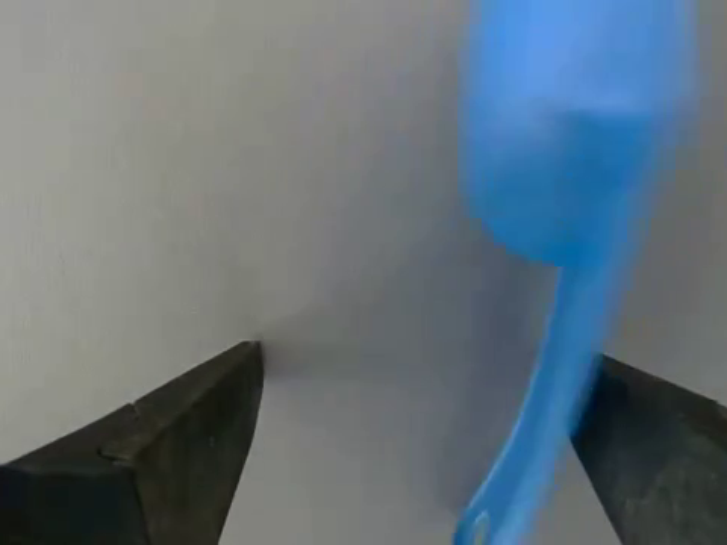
What's the distance to the spot at pixel (x=34, y=404) from the camera position? Use metres. Just the number.

0.130

Can you estimate how far the spot at pixel (x=32, y=162) is from the spot at pixel (x=34, y=404)? Use metres. Just the number.

0.064

Between the spot at pixel (x=385, y=442) and the spot at pixel (x=206, y=392), what's the distance? Use metres. Just the number.

0.075

which of the spot at pixel (x=385, y=442) and the spot at pixel (x=206, y=392) does the camera see from farther away

spot at pixel (x=385, y=442)

Let me know whether the spot at pixel (x=32, y=162) is farther from the camera than 0.2 m.

no

The spot at pixel (x=338, y=482) or the spot at pixel (x=41, y=74): which one is farther away from the camera?

spot at pixel (x=338, y=482)

Can you tell how far the spot at pixel (x=240, y=268) is from the camera? Use metres. Just the number.

0.125

